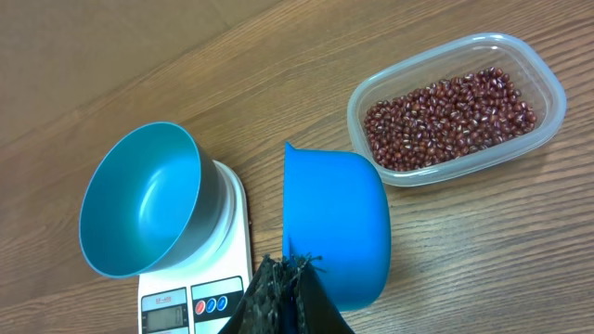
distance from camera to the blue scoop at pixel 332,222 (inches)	4
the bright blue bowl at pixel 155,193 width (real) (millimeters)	166
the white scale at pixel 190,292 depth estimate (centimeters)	34
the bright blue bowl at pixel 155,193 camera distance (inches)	15
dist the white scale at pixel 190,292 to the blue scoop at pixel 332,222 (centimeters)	30
